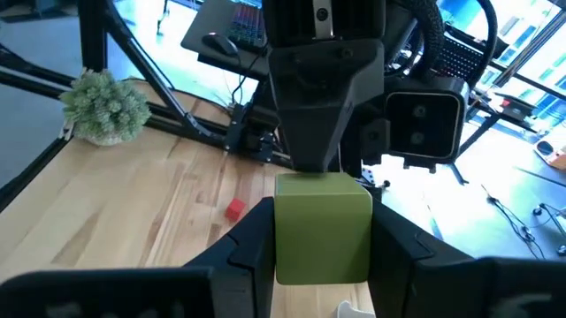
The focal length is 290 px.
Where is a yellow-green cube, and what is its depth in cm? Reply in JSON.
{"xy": [324, 224], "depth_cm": 8.6}
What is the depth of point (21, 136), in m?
0.550
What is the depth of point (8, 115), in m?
0.574
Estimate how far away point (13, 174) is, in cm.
49.3
